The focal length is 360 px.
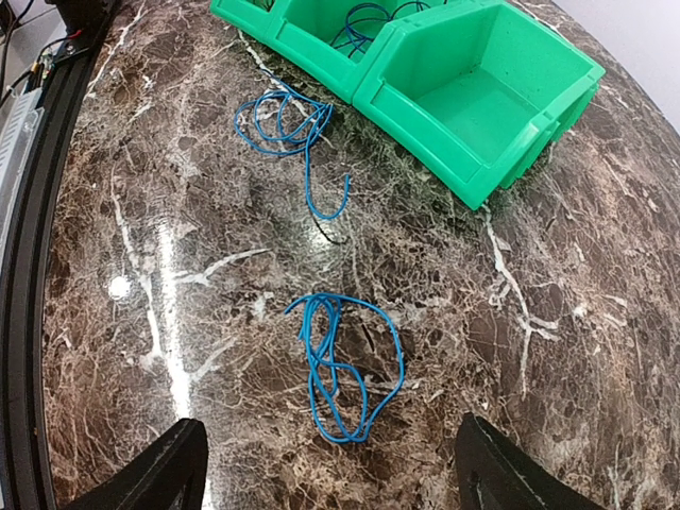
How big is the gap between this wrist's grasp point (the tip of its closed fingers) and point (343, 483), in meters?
0.106

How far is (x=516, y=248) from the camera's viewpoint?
232 millimetres

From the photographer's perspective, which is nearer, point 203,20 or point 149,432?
point 149,432

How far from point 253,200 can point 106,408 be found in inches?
6.76

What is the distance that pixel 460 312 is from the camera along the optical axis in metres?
0.213

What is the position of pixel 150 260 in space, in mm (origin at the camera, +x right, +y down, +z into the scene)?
(-123, 3, 229)

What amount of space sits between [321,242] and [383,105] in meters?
0.105

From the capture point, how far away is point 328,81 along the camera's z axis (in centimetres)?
25.9

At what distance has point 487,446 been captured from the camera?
7.5 cm

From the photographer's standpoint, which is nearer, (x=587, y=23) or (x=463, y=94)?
(x=463, y=94)

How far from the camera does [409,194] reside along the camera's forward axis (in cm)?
25.1

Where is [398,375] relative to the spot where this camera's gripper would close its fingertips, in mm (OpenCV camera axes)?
(39, 16, 104)

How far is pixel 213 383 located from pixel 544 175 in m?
0.289

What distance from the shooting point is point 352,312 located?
0.215m

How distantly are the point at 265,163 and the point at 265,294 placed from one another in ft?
0.338

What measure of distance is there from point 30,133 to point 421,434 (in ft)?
1.512

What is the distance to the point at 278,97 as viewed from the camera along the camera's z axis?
0.971 ft

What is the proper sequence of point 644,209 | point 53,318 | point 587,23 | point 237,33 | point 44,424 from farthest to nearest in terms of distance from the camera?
point 587,23 → point 237,33 → point 644,209 → point 53,318 → point 44,424

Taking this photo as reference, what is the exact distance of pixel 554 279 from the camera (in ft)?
0.727

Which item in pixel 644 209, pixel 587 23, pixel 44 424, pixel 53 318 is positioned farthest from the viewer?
pixel 587 23

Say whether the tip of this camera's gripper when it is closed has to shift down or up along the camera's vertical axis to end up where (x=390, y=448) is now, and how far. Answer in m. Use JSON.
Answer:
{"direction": "down", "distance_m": 0.054}

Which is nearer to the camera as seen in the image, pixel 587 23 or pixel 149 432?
pixel 149 432

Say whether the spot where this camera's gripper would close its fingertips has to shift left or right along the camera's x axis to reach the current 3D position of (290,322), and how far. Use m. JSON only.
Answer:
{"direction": "left", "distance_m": 0.024}

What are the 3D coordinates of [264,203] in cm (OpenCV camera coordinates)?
(-4.6, -3.6, 24.8)

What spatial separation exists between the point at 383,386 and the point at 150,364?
140mm

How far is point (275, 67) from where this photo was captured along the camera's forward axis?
31.7cm

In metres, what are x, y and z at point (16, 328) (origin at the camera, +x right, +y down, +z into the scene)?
(-0.241, 0.056, 0.204)
